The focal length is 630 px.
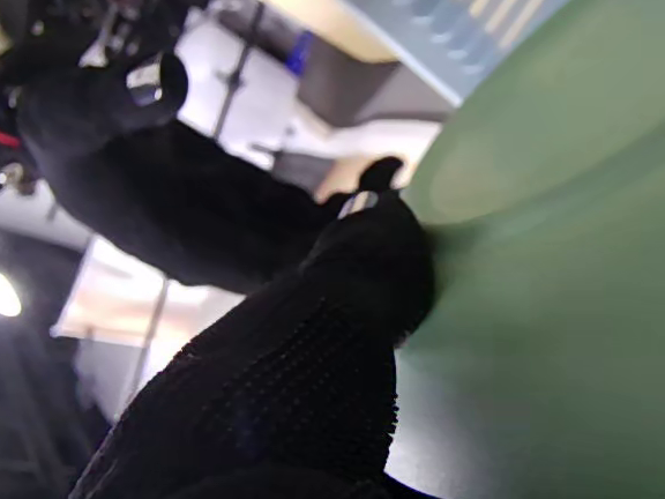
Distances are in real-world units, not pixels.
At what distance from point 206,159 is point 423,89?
71.6 centimetres

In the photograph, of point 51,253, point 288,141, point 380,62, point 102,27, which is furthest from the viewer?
point 51,253

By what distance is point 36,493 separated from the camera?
4017 mm

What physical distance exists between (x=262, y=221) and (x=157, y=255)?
43 millimetres

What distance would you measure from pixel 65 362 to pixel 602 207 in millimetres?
5549

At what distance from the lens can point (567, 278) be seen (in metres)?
0.082

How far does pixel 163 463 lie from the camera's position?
68 mm

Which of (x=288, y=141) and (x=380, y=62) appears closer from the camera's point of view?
(x=380, y=62)

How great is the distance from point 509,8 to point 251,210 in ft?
0.767

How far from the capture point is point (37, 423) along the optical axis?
179.35 inches

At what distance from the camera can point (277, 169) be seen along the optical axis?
1.255 meters

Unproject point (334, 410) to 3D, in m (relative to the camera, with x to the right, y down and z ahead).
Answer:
(0.001, 0.019, 0.076)

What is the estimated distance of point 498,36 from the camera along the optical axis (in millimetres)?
401

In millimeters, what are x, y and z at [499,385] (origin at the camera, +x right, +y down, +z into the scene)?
(25, 20, 92)

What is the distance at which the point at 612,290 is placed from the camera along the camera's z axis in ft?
0.253

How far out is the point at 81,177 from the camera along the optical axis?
0.261m

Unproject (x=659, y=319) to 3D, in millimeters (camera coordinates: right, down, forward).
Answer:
(40, 9, 73)

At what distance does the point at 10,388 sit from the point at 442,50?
4.967 metres

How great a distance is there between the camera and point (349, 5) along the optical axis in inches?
13.05

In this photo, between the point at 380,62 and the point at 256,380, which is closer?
the point at 256,380

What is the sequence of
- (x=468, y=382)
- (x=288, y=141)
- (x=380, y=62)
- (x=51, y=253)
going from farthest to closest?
(x=51, y=253), (x=288, y=141), (x=380, y=62), (x=468, y=382)
